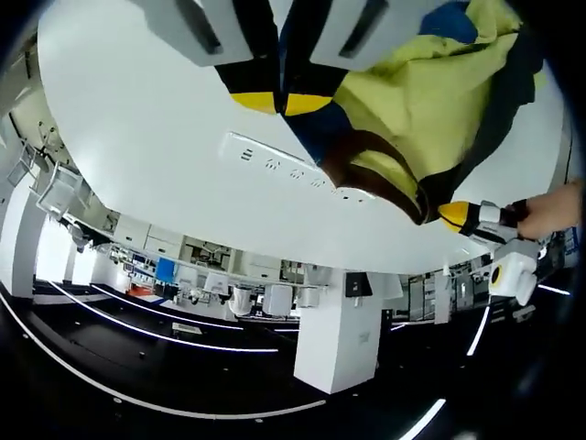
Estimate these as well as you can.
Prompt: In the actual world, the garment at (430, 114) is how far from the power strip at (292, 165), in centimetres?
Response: 21.2

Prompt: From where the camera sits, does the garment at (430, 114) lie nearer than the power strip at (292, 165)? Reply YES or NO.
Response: YES.

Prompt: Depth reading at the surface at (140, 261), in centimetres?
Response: 384.0

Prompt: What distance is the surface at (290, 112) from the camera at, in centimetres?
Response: 10.2

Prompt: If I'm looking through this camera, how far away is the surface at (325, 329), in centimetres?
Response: 240.1

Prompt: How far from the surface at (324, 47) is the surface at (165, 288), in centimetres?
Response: 590.6

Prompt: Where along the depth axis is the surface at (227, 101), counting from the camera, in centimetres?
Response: 19.4

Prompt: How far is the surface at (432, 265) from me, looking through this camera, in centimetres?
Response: 102.7

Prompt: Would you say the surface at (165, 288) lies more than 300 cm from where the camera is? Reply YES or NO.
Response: YES.

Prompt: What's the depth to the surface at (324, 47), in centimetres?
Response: 4.7

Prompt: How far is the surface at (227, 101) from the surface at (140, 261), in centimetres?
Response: 538.5

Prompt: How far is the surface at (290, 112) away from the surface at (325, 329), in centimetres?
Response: 305.9

